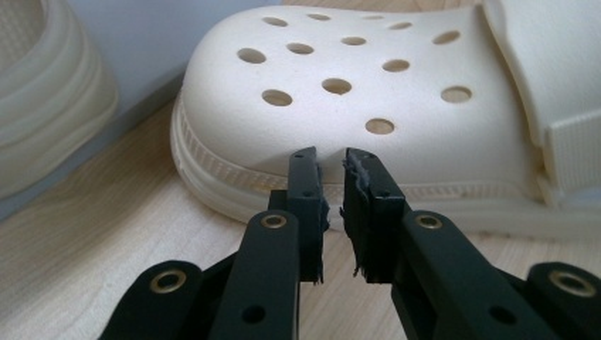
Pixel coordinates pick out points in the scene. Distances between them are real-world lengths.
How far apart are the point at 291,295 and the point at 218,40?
108 mm

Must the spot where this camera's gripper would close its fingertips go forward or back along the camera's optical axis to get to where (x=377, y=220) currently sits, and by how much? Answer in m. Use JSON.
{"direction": "back", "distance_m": 0.036}

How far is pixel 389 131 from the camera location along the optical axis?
105 millimetres

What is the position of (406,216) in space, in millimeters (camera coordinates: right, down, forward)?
(26, 11, 75)

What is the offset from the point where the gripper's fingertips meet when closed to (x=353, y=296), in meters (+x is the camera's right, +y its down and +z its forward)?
(0.015, 0.052, 0.031)

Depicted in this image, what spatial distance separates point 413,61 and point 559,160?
0.070 m

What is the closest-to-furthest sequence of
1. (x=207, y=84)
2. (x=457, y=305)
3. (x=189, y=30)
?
(x=457, y=305), (x=207, y=84), (x=189, y=30)

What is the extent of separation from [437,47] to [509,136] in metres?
0.046

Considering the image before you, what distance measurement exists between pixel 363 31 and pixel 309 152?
0.078 m

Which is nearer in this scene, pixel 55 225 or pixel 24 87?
pixel 24 87

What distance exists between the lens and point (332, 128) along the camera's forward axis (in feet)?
0.333

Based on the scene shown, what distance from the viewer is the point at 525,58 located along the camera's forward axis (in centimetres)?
11.3

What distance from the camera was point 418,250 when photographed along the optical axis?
0.064 m

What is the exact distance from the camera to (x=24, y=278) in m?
0.122

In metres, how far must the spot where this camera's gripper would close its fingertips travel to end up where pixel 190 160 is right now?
0.057

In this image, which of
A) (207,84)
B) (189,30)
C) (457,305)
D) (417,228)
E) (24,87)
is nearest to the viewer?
(457,305)

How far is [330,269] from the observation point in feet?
0.483

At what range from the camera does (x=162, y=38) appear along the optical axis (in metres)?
0.173

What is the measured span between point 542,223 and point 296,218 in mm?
149

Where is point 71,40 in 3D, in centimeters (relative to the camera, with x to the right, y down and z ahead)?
(-8.1, -4.6, 10.8)

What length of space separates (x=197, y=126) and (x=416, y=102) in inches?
3.29

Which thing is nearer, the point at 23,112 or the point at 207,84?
the point at 23,112

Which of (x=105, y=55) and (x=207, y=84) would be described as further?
(x=105, y=55)

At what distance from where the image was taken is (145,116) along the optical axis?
161 mm

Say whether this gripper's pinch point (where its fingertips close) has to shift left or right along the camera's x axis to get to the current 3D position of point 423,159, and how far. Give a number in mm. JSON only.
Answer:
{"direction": "right", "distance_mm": 32}

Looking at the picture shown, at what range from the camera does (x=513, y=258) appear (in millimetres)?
170

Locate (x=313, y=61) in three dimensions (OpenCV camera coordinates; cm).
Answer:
(0.5, -4.3, 12.1)
